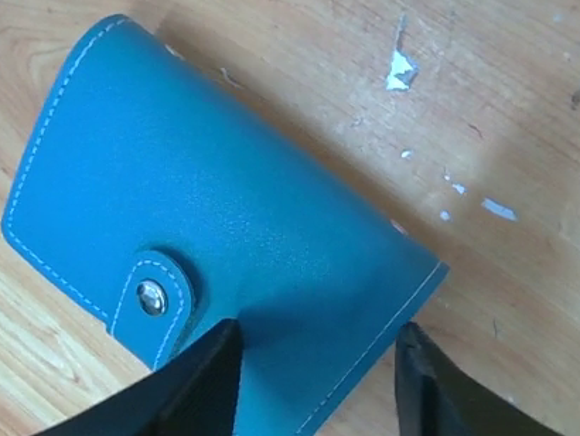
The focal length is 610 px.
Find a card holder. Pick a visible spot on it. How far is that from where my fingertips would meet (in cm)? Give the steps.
Where the fingertips would meet: at (319, 337), depth ≈ 14.9 cm
Card holder: at (180, 218), depth ≈ 14.6 cm
Ahead = object depth - fingertip depth = 14.6 - 14.9 = -0.3 cm
Right of the fingertips ≈ -3.3 cm
Down from the fingertips ≈ -2.9 cm
Total distance = √(ahead² + right² + down²) = √((-0.3)² + (-3.3)² + (-2.9)²) = 4.4 cm
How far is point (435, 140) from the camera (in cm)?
15.0
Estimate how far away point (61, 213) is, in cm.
15.5
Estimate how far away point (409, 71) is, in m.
0.147
